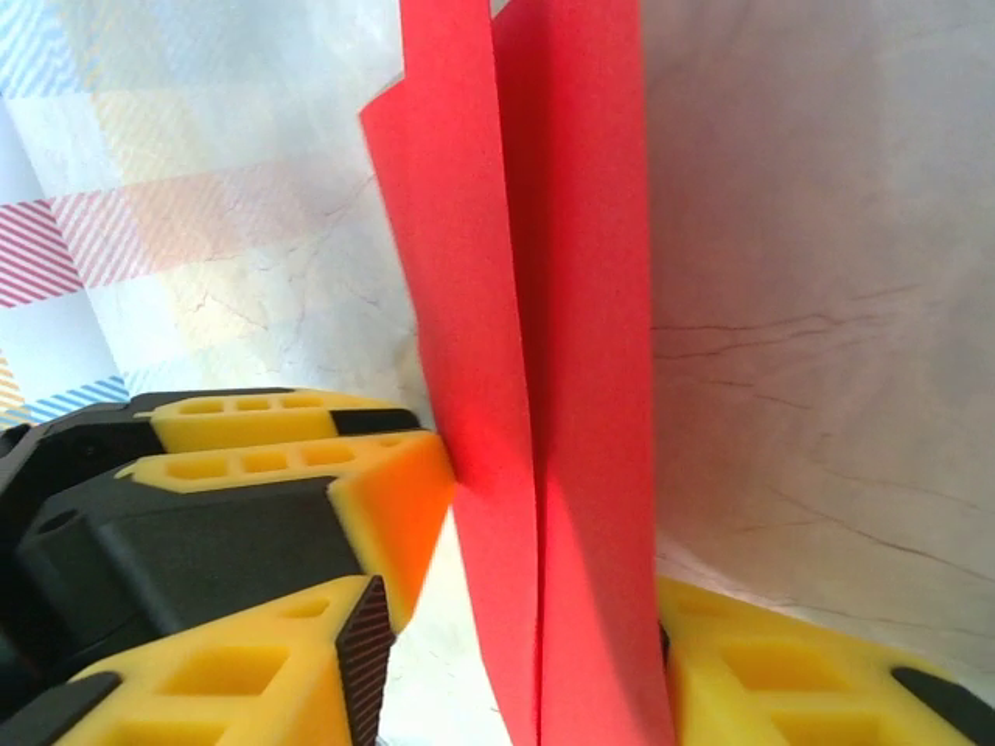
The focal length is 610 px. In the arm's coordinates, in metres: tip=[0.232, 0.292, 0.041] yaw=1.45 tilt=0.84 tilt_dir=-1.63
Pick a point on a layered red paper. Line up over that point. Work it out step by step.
Layered red paper: pixel (509, 135)
Where the gripper would land: (559, 561)
Error right in the image ≈ -0.023 m
Error up in the image ≈ 0.063 m
Image right, in the arm's axes = (cos(yaw), sin(yaw)) = (cos(1.45), sin(1.45)) = (0.121, 0.993)
Image up, in the arm's axes = (-sin(yaw), cos(yaw)) = (-0.993, 0.121)
Move = error right × image right + error up × image up = -0.023 × (0.121, 0.993) + 0.063 × (-0.993, 0.121) = (-0.065, -0.015) m
Target = tip + move = (0.232, 0.292) + (-0.065, -0.015) = (0.167, 0.277) m
Distance to move = √((-0.065)² + (-0.015)²) = 0.067 m
Lined up already (within 0.02 m)? 0.067 ≥ 0.02, so no
